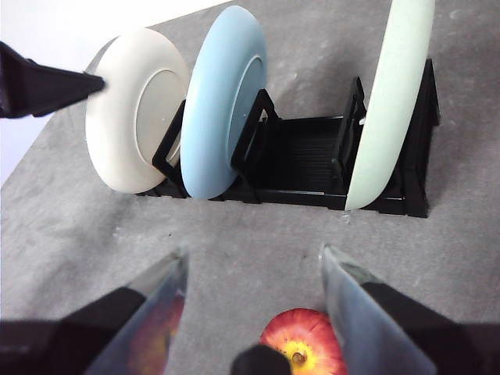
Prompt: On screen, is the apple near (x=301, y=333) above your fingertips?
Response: No.

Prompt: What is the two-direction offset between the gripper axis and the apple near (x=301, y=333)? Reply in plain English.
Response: The in-plane displacement from the gripper axis to the apple near (x=301, y=333) amounts to 1.3 inches right and 4.6 inches down.

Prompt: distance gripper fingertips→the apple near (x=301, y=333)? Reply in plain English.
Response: The distance from the fingertips to the apple near (x=301, y=333) is 5.7 inches.

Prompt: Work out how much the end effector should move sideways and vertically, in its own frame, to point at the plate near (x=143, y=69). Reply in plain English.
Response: The alignment correction needed for the plate near (x=143, y=69) in the gripper's frame is 4.9 inches left and 2.0 inches up.

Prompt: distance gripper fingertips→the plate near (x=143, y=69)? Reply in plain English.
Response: The distance from the fingertips to the plate near (x=143, y=69) is 12.8 inches.

